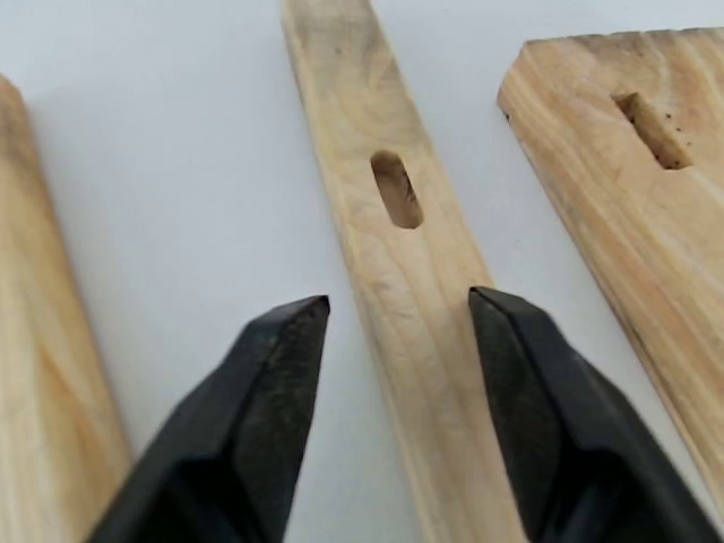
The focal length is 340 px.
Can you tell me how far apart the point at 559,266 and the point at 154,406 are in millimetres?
153

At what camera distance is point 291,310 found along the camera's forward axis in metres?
0.078

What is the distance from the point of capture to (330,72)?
5.33 inches

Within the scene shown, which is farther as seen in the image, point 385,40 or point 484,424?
point 385,40

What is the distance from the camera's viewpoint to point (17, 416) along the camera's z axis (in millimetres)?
90

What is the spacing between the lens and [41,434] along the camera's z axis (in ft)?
0.291

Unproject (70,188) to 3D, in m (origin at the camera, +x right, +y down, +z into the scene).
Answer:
(-0.120, -0.040, 0.134)

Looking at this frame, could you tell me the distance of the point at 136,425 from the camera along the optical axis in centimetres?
10.5

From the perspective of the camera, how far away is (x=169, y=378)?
11.1 cm

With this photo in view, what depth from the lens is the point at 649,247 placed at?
0.119 m

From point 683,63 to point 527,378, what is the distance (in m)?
0.186

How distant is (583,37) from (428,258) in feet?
0.450

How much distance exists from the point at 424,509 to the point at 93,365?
108mm

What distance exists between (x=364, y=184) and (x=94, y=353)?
104 millimetres

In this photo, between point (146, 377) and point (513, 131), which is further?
point (513, 131)

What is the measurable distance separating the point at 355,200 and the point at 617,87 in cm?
12.5

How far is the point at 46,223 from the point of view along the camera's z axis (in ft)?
0.402

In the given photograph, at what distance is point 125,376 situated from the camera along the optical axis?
0.110 metres

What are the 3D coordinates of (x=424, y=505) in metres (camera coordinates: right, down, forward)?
(0.012, 0.053, 0.085)

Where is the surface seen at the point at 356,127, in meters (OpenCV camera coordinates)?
(-0.007, -0.059, 0.125)

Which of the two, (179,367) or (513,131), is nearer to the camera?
(179,367)
